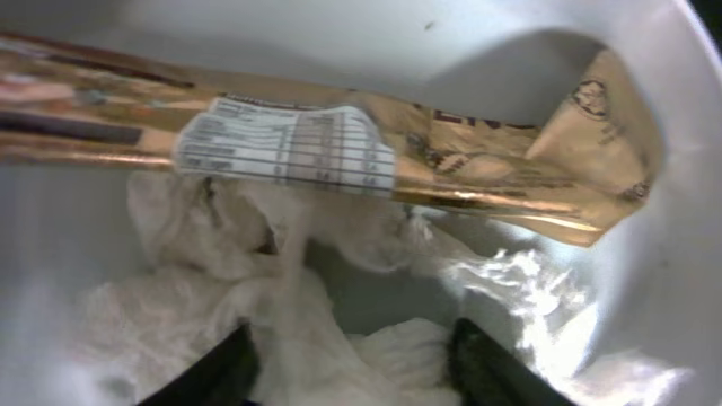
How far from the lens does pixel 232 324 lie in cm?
8.5

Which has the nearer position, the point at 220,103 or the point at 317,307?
the point at 220,103

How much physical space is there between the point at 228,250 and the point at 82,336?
0.05m

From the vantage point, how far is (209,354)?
7.0 cm

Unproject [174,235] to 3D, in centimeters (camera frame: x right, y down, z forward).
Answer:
(-4.5, 0.8, 8.9)

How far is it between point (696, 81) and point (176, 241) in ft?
0.39

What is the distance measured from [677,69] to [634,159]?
1.9 cm

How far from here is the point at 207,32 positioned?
0.09m

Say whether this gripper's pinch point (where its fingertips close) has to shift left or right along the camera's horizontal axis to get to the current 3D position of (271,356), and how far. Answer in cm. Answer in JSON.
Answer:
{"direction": "left", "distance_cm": 2.0}

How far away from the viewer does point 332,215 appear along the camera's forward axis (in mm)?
88

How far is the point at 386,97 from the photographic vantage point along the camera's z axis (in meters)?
0.08

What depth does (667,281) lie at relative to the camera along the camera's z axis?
90mm

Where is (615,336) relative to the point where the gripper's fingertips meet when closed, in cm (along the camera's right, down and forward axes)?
(6.8, 0.1, 0.1)

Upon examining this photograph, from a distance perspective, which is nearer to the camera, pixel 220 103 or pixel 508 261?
pixel 220 103

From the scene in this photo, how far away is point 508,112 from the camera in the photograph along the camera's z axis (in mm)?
90

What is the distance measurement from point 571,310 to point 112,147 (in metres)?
0.11

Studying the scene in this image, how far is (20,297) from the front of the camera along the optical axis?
3.91 inches

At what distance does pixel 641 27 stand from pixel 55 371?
6.53 inches

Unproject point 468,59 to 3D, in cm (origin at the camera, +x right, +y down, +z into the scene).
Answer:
(2.7, -3.5, 8.8)

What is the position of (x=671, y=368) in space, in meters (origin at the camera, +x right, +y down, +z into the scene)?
(0.078, 0.041, 0.090)

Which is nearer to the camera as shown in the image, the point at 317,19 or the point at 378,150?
the point at 378,150

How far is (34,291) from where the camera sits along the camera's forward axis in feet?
0.33

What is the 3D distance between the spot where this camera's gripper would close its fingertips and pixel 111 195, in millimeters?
75
